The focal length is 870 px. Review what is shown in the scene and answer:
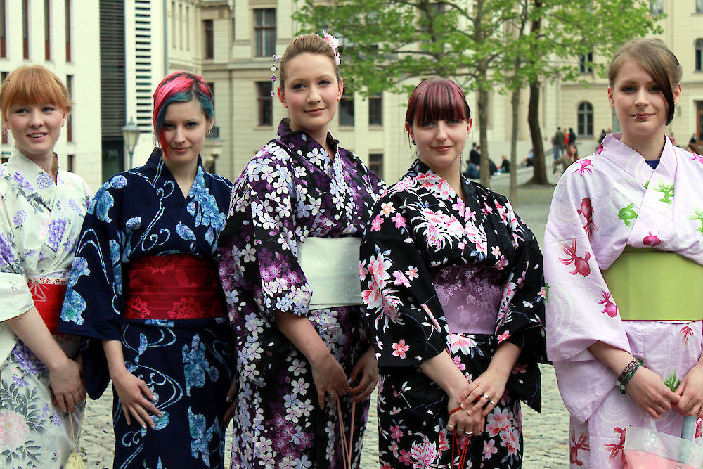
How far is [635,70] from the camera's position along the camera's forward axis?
8.76ft

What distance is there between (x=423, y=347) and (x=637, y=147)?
37.0 inches

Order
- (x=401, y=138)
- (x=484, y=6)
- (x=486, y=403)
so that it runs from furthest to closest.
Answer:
(x=401, y=138), (x=484, y=6), (x=486, y=403)

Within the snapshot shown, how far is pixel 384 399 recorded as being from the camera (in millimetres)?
2693

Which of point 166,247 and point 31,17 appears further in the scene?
point 31,17

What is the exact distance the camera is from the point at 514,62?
18.0 meters

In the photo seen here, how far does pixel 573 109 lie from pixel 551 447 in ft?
148

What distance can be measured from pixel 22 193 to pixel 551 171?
34.8 metres

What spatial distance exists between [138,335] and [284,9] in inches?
1363

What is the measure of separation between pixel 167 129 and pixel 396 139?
106 ft

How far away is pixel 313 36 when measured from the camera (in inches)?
114

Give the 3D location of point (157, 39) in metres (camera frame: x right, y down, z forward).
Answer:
(-5.81, -5.85, 26.12)

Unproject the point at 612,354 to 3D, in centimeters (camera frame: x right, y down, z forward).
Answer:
(78, 36, 261)

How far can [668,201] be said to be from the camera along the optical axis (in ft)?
8.75

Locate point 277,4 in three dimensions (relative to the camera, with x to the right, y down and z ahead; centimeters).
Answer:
(-311, -963, 3647)

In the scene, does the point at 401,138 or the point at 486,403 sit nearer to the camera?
the point at 486,403

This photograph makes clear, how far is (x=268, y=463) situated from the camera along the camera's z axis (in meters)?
2.82

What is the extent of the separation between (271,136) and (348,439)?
33.5 m

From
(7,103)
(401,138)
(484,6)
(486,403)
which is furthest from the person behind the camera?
(401,138)

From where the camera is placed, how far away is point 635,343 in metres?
2.64

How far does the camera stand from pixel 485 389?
8.42 ft

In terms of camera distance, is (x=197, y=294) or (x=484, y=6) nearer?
(x=197, y=294)

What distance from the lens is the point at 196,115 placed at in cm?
296
